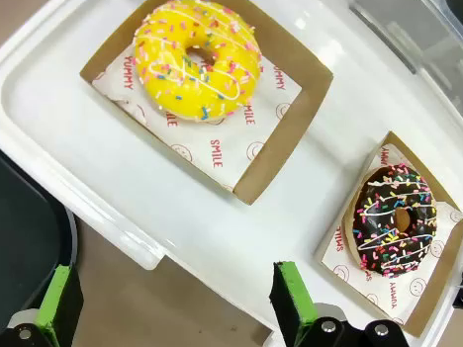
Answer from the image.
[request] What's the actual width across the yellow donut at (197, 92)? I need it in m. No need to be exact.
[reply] 0.09
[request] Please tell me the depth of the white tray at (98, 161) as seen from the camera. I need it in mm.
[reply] 236
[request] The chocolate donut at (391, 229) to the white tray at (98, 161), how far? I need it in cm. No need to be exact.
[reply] 22
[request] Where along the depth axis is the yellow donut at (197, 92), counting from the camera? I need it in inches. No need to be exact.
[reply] 9
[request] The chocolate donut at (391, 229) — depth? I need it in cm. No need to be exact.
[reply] 24
